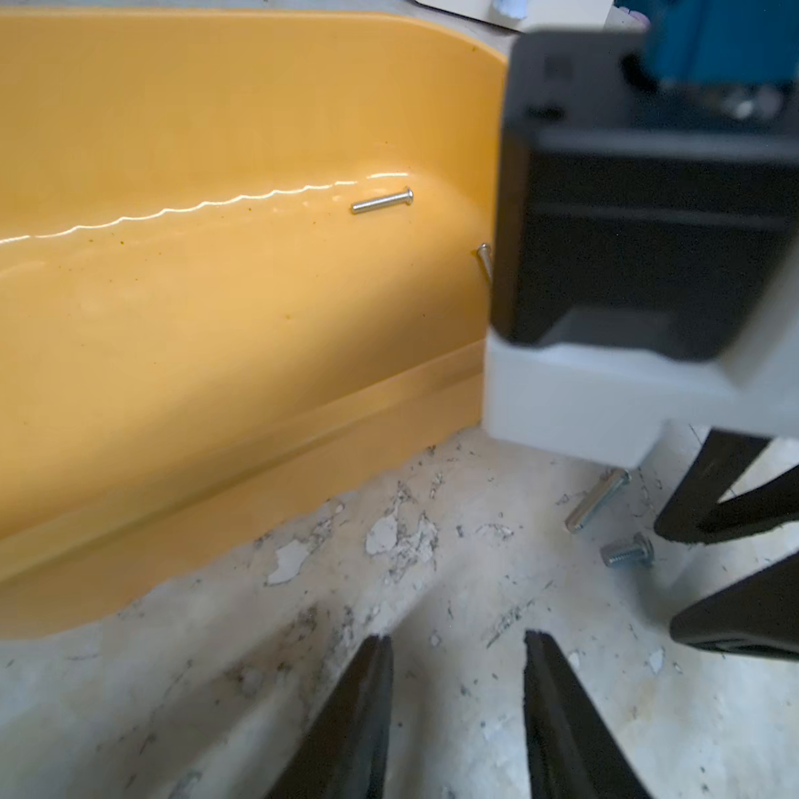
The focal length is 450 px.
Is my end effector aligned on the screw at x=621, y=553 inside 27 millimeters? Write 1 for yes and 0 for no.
0
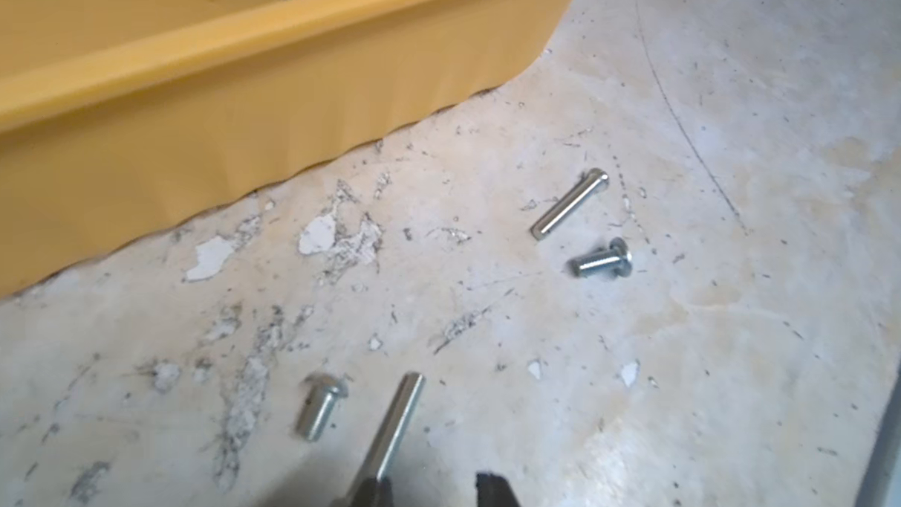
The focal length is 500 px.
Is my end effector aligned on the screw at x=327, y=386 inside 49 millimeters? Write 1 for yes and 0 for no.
1
